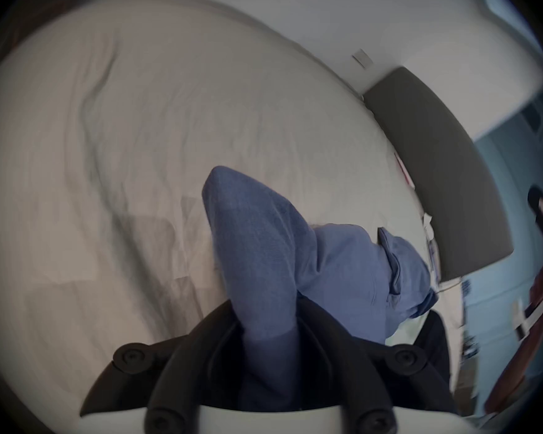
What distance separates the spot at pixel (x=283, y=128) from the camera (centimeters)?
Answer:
21 centimeters.
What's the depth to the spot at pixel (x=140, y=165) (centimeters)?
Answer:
10 centimeters.
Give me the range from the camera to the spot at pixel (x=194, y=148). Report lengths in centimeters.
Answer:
13 centimeters.
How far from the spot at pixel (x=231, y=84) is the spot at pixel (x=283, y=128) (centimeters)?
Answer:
10 centimeters.
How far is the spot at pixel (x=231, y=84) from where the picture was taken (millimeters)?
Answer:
195 millimeters.
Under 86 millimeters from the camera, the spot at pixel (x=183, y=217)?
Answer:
No.
